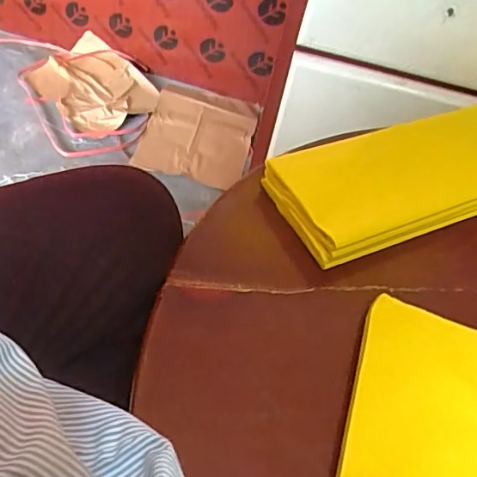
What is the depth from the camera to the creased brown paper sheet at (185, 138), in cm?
132.9
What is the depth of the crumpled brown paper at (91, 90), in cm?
138.4
